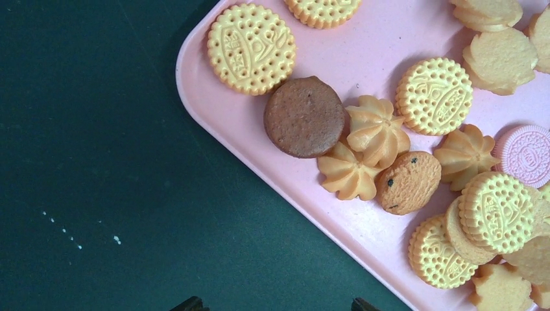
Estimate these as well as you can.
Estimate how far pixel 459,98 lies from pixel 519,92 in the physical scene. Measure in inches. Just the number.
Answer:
2.2
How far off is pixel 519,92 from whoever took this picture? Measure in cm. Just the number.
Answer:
18.8
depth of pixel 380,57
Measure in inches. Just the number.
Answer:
6.8
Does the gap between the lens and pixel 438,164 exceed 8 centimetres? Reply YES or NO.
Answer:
YES
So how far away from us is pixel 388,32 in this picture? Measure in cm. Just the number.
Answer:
17.2
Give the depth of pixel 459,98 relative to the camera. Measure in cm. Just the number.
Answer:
17.0
